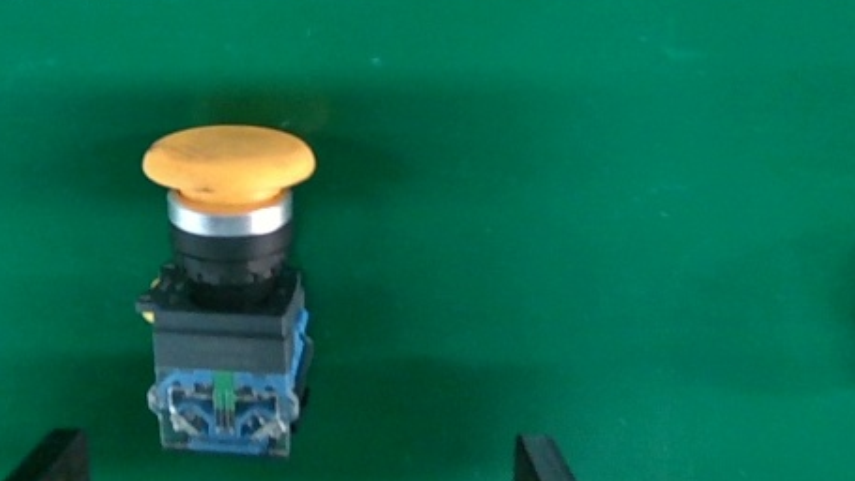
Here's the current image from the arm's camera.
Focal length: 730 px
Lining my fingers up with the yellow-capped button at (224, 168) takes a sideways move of 2 cm to the left.
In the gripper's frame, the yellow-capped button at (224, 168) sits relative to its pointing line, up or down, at 6 cm up.
